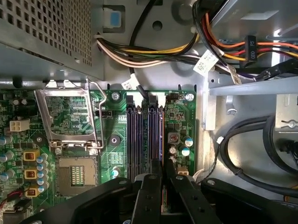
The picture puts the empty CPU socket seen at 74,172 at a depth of 0.185 metres.
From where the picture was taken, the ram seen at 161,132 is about 0.161 metres away.
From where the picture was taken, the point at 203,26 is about 0.133 metres away.
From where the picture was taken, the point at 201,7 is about 0.122 metres away.
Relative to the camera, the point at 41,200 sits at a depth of 0.187 metres.
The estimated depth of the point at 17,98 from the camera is 0.178 metres.
